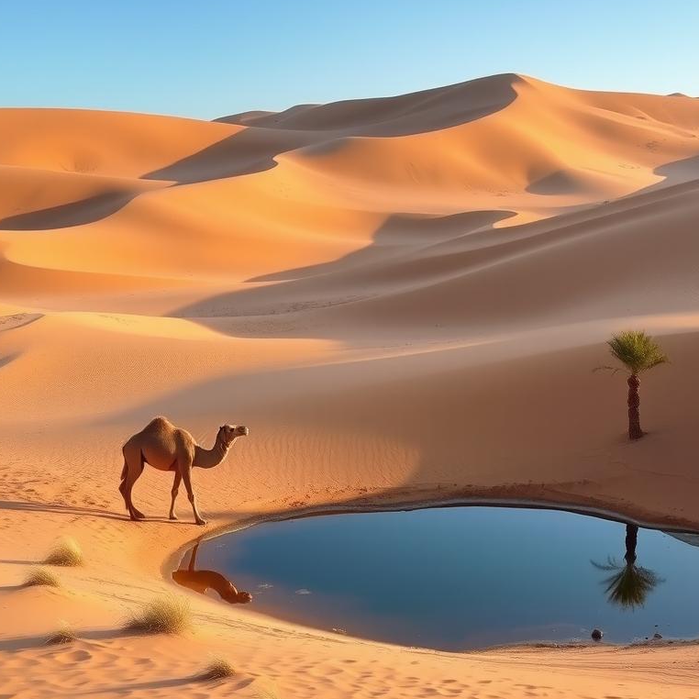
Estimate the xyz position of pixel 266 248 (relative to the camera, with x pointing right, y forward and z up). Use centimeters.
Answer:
(-473, 5562, 577)

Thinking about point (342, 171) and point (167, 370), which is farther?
point (342, 171)

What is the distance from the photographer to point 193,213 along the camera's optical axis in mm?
58318

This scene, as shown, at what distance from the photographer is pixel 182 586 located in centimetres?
1157

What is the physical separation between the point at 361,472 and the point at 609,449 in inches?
165

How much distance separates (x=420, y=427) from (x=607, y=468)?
3679 mm

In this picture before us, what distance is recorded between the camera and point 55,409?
70.4 feet

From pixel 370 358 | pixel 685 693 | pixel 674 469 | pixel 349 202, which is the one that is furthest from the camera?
pixel 349 202

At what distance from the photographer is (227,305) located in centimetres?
4028

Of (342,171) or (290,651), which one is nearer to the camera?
(290,651)

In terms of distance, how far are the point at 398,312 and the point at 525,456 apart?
56.5ft

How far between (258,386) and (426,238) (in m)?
39.3

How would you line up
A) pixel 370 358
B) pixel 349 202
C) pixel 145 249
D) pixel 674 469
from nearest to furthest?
pixel 674 469, pixel 370 358, pixel 145 249, pixel 349 202

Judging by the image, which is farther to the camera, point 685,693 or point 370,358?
point 370,358

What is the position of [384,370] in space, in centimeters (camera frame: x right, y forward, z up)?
(77, 2106, -45)

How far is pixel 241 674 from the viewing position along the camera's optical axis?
6.67 metres

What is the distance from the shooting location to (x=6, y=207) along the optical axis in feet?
218

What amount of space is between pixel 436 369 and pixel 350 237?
4116 centimetres

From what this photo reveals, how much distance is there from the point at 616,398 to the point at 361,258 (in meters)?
36.9

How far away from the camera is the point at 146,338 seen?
86.8 feet

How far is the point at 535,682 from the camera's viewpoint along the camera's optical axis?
706cm

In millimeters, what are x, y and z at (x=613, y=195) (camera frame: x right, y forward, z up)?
(20502, 74890, 11936)

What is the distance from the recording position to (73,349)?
2532cm
